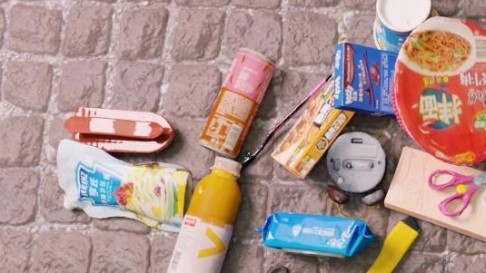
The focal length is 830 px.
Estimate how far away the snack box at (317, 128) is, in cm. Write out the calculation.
Edges: (334, 82), (275, 161)
Real span across the line of sight ~ 13.4 cm
Span in the image = sqrt((334 - 275)**2 + (161 - 82)**2) = 99 px
Distance from the camera = focal length * real span / span in the image = 830 * 13.4 / 99 = 112.3 cm
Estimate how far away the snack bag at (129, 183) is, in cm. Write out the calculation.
Edges: (57, 172), (187, 202)
Real span across the line of sight ~ 18.5 cm
Span in the image = sqrt((187 - 57)**2 + (202 - 172)**2) = 133 px
Distance from the camera = focal length * real span / span in the image = 830 * 18.5 / 133 = 115.5 cm
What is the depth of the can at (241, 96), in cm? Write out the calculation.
Edges: (259, 52), (216, 152)
Real span across the line of sight ~ 15.0 cm
Span in the image = sqrt((259 - 216)**2 + (152 - 52)**2) = 109 px
Distance from the camera = focal length * real span / span in the image = 830 * 15.0 / 109 = 114.2 cm
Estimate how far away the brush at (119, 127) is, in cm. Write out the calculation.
Edges: (64, 126), (174, 135)
Real span across the line of sight ~ 15.3 cm
Span in the image = sqrt((174 - 64)**2 + (135 - 126)**2) = 110 px
Distance from the camera = focal length * real span / span in the image = 830 * 15.3 / 110 = 115.4 cm
